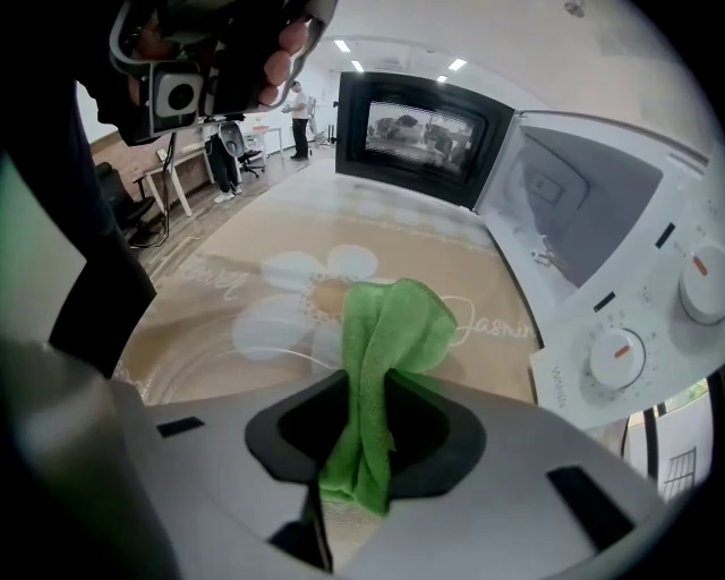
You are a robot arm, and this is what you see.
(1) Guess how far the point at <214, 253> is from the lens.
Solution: About 183 millimetres.
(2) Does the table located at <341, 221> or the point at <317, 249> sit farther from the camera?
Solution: The table located at <341, 221>.
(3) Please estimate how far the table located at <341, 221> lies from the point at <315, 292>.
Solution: About 142 millimetres.
